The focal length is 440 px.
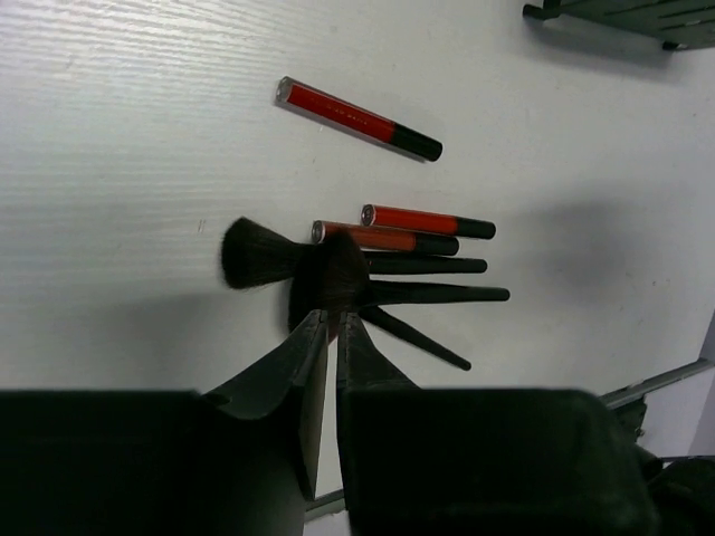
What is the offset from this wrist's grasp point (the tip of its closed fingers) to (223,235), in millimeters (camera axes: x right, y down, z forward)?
(-60, -36, 79)

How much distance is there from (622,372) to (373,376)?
516 millimetres

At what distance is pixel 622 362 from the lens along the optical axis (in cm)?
48.6

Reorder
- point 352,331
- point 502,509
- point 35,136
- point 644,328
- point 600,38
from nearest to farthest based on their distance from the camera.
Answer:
point 502,509 < point 352,331 < point 35,136 < point 600,38 < point 644,328

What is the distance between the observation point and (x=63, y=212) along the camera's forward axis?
0.191m

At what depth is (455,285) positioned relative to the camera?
0.318 m

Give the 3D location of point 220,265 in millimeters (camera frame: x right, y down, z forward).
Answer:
(-68, -4, 232)

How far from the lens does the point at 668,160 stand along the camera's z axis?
0.412 metres

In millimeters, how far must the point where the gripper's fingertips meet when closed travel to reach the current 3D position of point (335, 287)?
92

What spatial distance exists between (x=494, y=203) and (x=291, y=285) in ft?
0.534

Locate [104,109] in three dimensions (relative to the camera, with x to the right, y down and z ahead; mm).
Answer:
(-106, -70, 188)

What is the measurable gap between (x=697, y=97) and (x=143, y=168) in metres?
0.481

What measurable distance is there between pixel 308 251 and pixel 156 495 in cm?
21.3

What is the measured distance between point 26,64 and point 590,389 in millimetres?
522

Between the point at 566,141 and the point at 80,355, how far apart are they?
1.159ft

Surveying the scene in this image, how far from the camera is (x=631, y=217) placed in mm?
410

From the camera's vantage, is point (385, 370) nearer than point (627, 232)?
Yes

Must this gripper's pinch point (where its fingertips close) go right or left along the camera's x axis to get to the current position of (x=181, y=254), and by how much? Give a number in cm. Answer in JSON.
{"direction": "left", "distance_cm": 7.9}

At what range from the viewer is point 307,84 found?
0.227 metres

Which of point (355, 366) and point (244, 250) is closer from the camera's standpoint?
point (355, 366)

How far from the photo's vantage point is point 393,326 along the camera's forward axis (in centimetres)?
29.4

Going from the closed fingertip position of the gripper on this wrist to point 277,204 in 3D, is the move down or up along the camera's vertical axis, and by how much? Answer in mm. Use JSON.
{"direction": "up", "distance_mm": 53}

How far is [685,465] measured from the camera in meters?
0.413

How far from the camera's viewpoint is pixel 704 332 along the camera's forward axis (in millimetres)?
576

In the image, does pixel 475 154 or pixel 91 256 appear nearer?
pixel 91 256

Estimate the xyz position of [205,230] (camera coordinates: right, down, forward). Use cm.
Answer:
(-7.3, -2.1, 22.3)

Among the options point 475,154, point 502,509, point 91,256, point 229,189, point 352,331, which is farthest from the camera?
point 475,154
